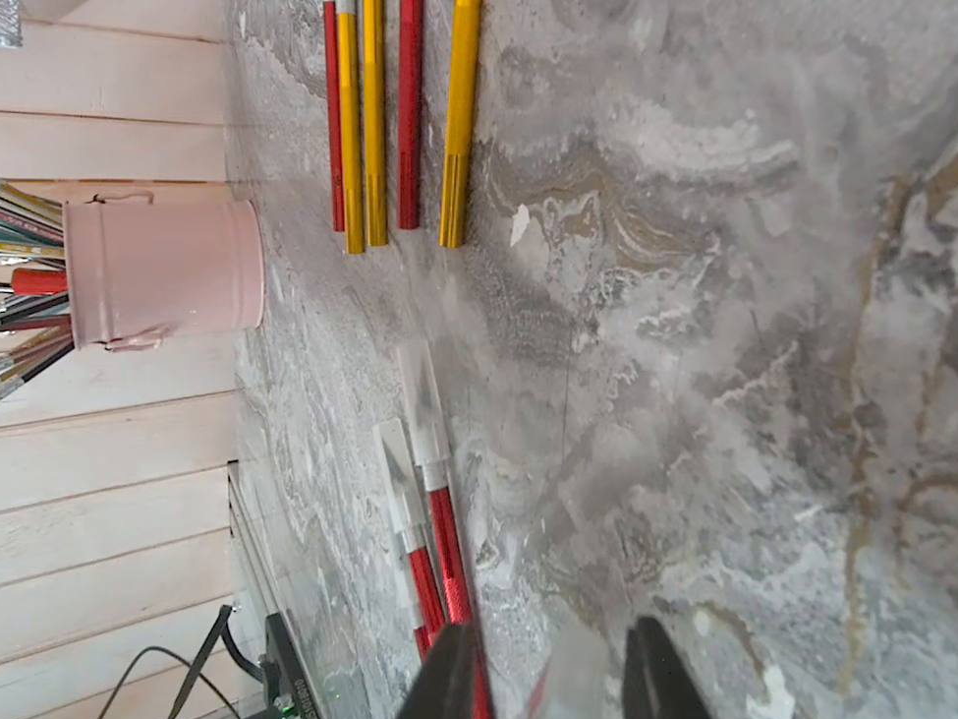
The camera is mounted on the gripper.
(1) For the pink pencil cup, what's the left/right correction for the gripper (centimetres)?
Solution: Left by 26.5 centimetres
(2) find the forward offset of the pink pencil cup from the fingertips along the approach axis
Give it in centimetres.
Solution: Around 33.4 centimetres
